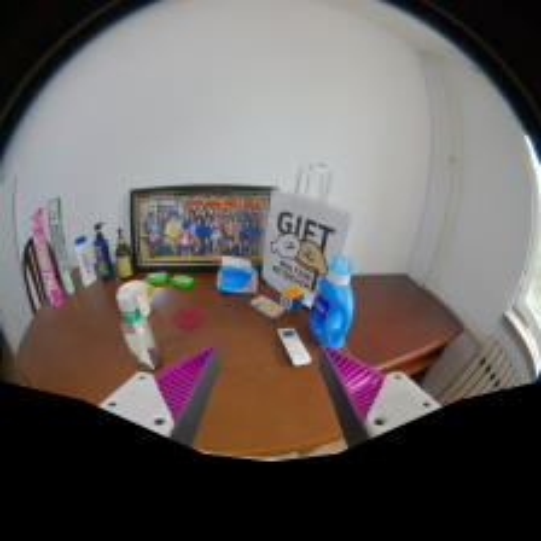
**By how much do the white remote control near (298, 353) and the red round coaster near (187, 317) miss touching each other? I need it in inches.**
8.7 in

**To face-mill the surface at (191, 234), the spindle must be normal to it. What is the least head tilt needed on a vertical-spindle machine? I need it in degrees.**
78 degrees

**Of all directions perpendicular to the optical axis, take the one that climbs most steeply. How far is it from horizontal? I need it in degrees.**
62 degrees

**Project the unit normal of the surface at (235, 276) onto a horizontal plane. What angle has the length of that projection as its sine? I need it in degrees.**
78 degrees

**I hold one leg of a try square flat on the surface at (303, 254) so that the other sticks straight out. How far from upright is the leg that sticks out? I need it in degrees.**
88 degrees

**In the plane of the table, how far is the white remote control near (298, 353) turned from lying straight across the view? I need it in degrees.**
75 degrees

